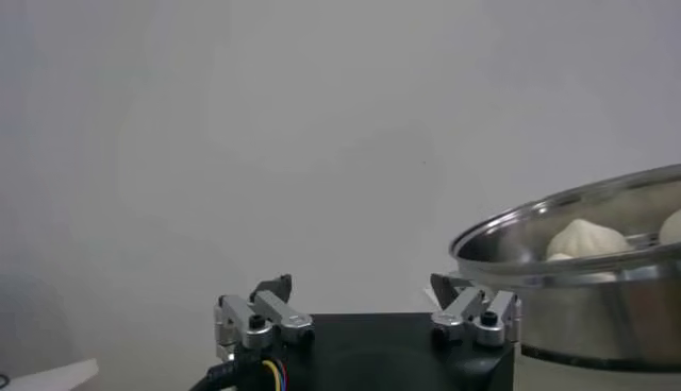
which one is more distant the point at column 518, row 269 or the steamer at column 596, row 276 point at column 518, row 269
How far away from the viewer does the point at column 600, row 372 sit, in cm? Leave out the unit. 22.0
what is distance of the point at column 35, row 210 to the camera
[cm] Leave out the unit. 66.8
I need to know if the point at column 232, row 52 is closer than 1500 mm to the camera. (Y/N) Y
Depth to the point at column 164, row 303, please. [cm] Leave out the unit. 66.6
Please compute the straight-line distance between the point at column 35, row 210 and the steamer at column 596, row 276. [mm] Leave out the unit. 878
